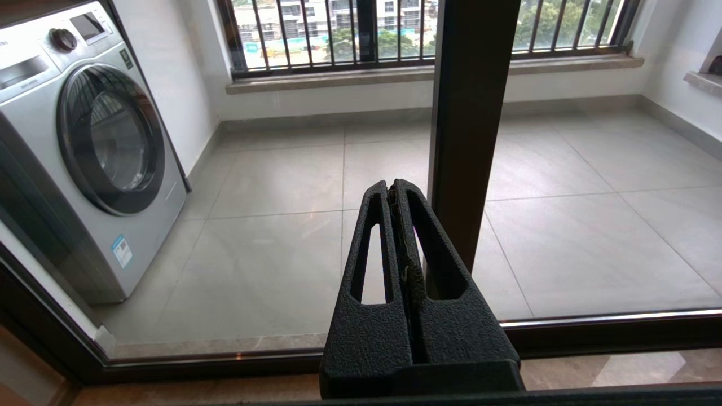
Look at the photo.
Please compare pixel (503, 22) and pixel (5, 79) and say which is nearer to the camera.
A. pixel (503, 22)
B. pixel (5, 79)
A.
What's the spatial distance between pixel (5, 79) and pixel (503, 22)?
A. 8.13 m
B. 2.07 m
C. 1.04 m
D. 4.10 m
C.
